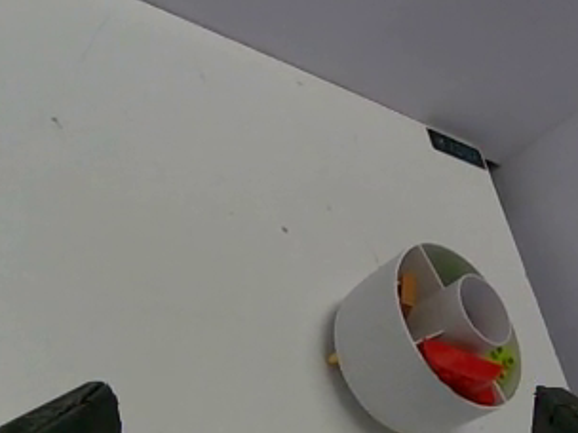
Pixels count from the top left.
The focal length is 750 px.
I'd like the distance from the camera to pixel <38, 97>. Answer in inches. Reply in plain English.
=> The z-distance from the camera to pixel <38, 97> is 22.5in.
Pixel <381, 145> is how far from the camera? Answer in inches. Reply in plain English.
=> From the lens, pixel <381, 145> is about 33.3in away.
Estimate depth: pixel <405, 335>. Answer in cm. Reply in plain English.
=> Pixel <405, 335> appears at a camera distance of 53.3cm.
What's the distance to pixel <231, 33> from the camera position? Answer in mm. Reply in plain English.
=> The depth of pixel <231, 33> is 764mm.
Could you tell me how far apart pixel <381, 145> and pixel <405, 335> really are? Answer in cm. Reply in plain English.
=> Pixel <405, 335> lies at a distance from pixel <381, 145> of about 35.3cm.
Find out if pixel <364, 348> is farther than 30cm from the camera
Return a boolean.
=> true
